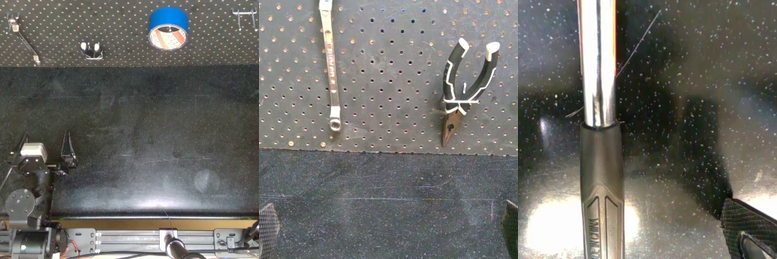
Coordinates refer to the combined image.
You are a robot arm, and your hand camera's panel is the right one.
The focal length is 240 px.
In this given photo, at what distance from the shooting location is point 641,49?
0.250 feet

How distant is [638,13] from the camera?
7.2 cm

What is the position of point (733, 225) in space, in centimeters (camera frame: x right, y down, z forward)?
(3.2, 3.7, 9.5)

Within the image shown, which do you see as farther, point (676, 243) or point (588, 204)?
point (676, 243)

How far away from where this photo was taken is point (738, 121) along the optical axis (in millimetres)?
91

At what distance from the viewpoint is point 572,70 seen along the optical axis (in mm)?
75

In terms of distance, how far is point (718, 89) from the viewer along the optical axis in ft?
0.279

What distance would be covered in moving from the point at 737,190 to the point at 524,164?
0.086 m

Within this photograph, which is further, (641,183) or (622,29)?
(641,183)

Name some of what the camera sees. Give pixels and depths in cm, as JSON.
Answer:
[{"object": "desk", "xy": [757, 86], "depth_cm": 8.7}]

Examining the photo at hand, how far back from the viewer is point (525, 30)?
0.068 m

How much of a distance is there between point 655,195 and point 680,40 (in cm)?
5.9

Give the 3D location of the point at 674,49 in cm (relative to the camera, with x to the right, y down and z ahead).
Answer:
(0.8, -2.6, 7.8)

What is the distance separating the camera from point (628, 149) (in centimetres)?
8.8

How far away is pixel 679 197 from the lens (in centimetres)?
10.0

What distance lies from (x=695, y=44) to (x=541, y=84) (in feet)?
0.170

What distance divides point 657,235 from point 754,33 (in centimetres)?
8.7

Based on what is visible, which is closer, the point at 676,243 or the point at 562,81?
the point at 562,81
